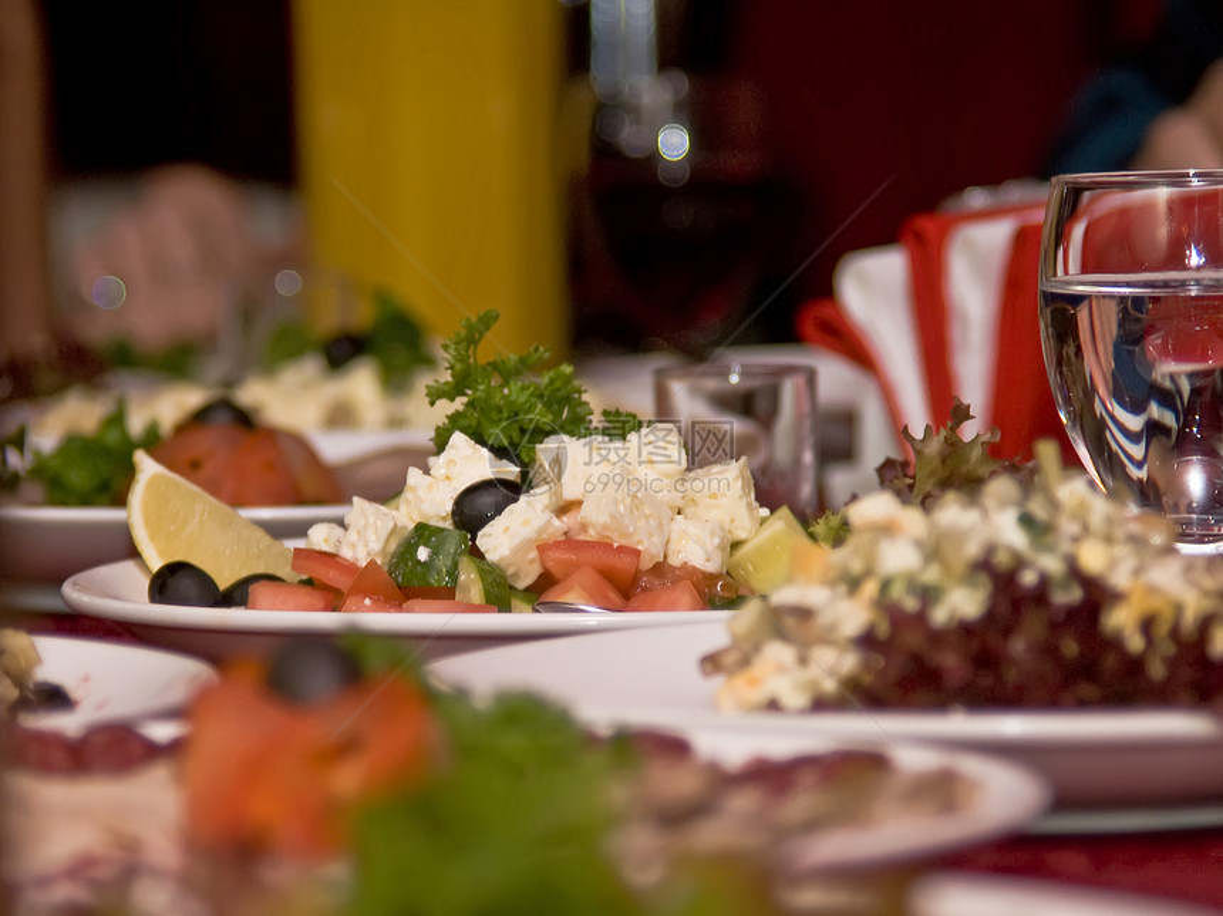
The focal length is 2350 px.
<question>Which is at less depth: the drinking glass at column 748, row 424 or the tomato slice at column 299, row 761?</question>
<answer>the tomato slice</answer>
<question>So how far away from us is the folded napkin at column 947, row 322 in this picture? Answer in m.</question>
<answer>0.978 m</answer>
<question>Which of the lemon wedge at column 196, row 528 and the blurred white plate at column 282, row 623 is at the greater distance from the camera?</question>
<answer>the lemon wedge</answer>
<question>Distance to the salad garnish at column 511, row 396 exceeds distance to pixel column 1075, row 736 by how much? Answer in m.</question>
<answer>0.217 m</answer>
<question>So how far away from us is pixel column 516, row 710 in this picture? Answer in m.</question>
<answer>0.481 m</answer>
